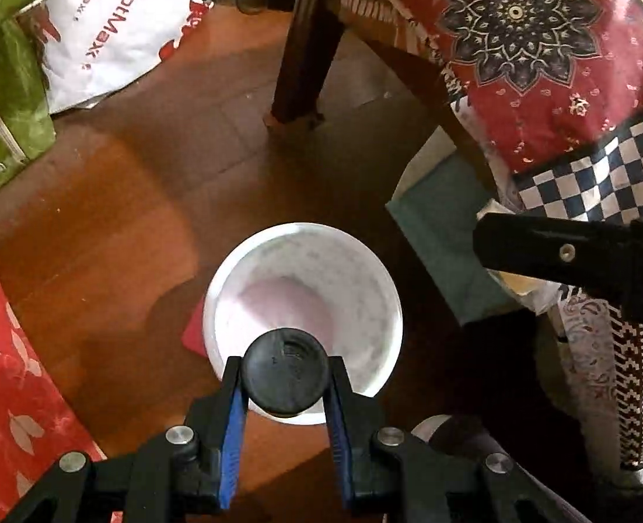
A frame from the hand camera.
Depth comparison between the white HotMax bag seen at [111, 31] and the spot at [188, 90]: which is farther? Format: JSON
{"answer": "spot at [188, 90]"}
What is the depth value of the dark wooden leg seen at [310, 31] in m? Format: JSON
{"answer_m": 0.366}
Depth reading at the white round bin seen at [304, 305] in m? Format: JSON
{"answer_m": 0.474}
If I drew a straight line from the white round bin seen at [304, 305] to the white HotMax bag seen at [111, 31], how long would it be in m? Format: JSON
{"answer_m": 0.532}
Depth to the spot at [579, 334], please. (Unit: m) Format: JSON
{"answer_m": 0.234}
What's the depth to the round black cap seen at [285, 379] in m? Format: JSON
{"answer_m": 0.105}
